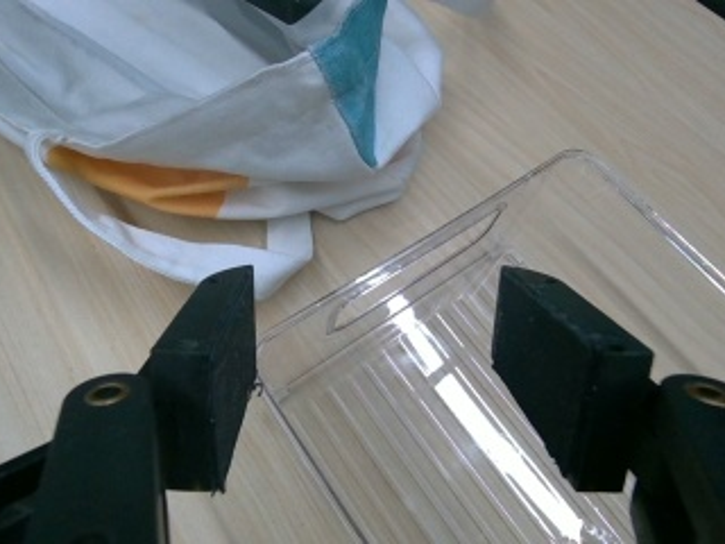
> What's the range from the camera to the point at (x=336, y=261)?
Estimated at 0.252 m.
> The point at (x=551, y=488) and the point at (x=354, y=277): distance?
I'd say 0.129 m.
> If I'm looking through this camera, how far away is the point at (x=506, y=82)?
Somewhere near 0.328 m.
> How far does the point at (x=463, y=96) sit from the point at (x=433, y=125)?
Looks like 0.034 m.
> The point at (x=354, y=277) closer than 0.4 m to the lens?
Yep.
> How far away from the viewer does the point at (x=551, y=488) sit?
About 0.216 m from the camera.
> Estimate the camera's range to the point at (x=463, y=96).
Somewhere near 0.318 m.
